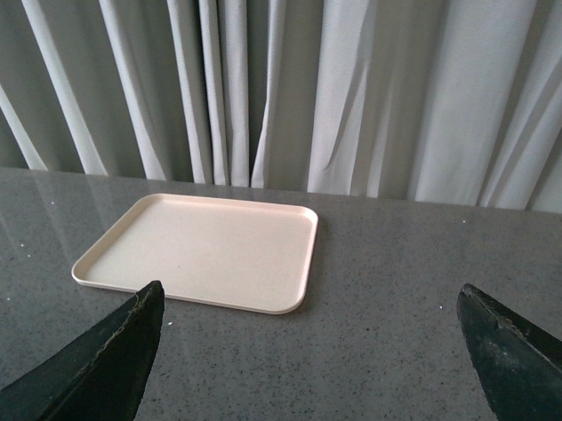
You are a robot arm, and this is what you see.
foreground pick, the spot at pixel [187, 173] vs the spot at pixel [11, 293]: The spot at pixel [11, 293].
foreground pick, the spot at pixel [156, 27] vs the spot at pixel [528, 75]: The spot at pixel [528, 75].
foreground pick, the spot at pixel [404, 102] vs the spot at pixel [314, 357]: The spot at pixel [314, 357].
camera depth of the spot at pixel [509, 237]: 52cm.
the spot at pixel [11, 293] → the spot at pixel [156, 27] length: 43cm.
